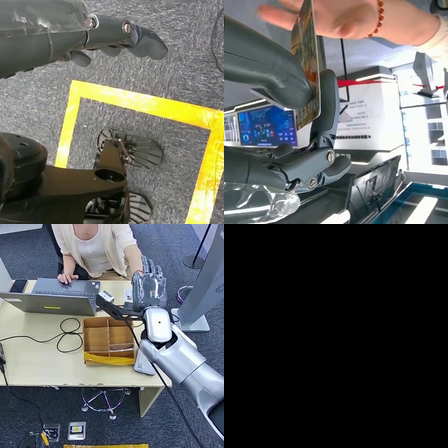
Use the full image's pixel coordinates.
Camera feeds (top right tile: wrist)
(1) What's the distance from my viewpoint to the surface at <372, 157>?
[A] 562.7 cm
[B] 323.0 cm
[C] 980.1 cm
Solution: A
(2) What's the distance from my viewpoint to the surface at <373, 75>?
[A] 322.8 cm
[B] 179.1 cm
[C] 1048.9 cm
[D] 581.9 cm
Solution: D
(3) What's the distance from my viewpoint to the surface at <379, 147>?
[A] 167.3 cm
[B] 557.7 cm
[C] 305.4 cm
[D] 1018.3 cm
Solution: B
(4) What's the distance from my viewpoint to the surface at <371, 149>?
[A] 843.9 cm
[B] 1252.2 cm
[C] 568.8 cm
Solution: C
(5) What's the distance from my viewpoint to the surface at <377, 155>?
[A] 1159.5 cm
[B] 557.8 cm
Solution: B
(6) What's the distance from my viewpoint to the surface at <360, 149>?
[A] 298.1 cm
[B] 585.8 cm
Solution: B
